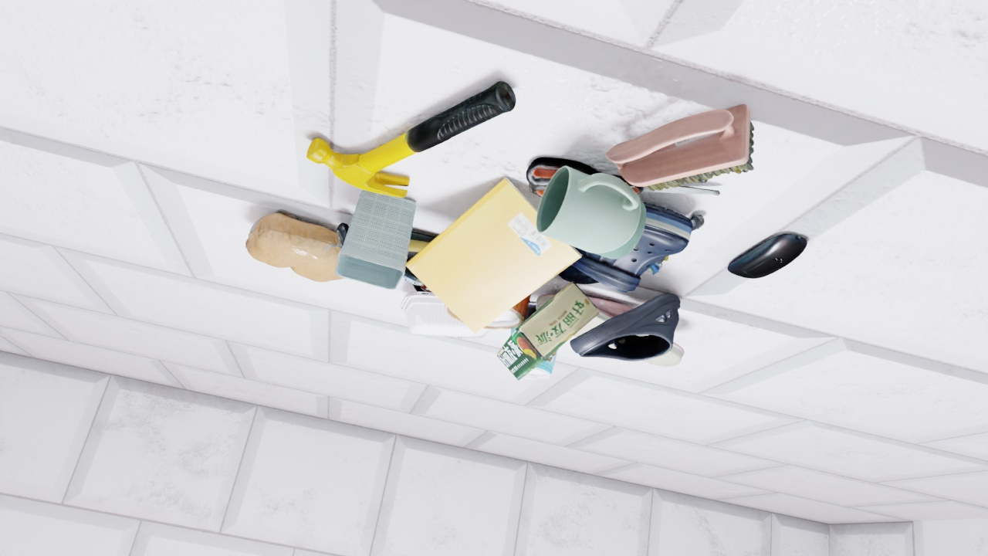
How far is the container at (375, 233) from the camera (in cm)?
99.4
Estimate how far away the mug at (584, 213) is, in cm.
80.7
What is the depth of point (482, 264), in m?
0.951
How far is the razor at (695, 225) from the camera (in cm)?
94.7
